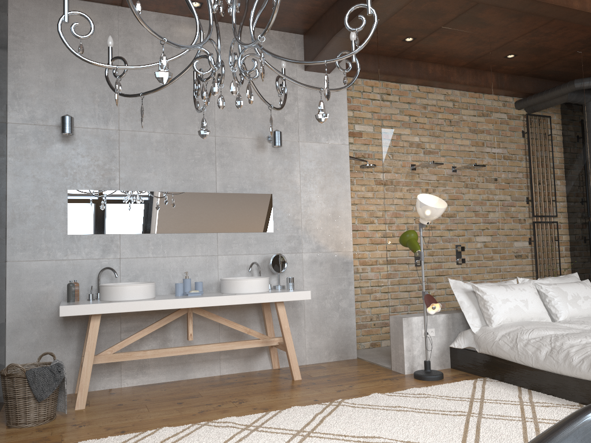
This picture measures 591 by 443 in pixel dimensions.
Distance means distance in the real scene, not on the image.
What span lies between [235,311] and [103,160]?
5.93 ft

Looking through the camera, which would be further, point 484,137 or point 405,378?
point 484,137

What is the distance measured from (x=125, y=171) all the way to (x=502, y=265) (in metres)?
3.84

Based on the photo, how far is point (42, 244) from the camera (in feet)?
13.8

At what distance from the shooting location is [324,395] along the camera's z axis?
3910mm

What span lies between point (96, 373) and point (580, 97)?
594cm

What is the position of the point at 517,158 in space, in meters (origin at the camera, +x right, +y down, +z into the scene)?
(2.39, -0.68, 5.51)

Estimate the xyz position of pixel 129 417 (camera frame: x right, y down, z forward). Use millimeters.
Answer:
(-1144, 1351, 3530)

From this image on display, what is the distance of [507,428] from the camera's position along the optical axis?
9.99 ft

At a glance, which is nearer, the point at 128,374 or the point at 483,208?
the point at 128,374

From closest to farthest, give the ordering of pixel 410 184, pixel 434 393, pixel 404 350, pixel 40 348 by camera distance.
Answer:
pixel 434 393, pixel 40 348, pixel 404 350, pixel 410 184

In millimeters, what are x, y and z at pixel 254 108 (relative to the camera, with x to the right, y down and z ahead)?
(-406, -1110, 5035)

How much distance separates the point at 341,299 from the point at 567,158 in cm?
307

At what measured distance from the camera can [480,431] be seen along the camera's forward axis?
9.83 ft

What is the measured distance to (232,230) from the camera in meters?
4.85

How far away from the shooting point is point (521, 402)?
11.6ft

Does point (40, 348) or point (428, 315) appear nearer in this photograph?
point (40, 348)

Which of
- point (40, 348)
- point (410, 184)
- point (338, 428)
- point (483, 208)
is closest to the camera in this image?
point (338, 428)

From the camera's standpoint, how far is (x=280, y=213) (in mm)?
5059

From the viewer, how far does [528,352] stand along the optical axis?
3.88 m

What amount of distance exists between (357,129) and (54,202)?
335 cm

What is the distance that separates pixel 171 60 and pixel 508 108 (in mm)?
4240

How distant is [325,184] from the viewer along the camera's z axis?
5282 millimetres
